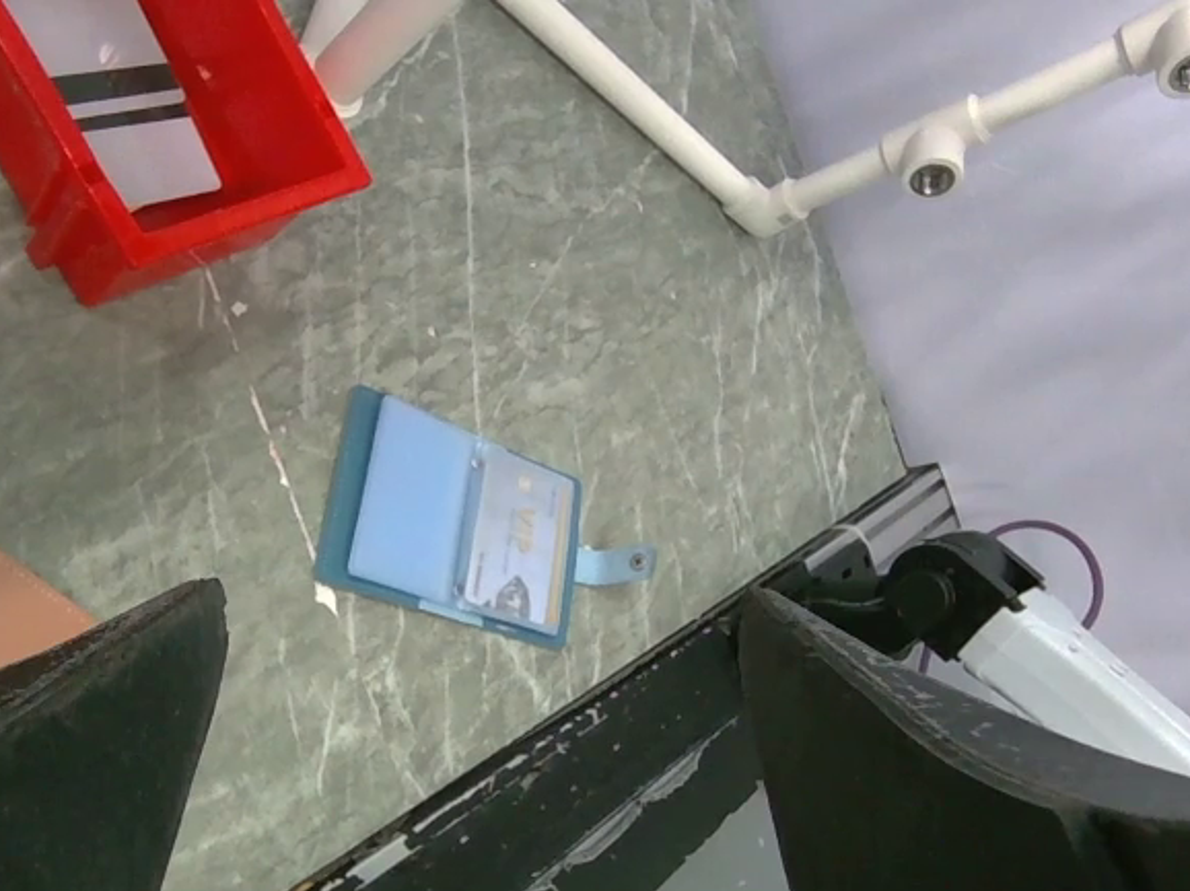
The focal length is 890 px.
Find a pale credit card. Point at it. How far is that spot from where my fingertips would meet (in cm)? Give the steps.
Where the fingertips would meet: at (477, 604), depth ≈ 14.9 cm
Pale credit card: at (513, 564), depth ≈ 48.5 cm
Ahead = object depth - fingertip depth = 48.5 - 14.9 = 33.6 cm
Right of the fingertips ≈ 0.6 cm
Down from the fingertips ≈ 1.8 cm
Total distance = √(ahead² + right² + down²) = √(33.6² + 0.6² + 1.8²) = 33.7 cm
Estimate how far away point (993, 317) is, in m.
0.785
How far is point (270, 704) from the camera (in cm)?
39.5
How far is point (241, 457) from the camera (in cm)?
40.8
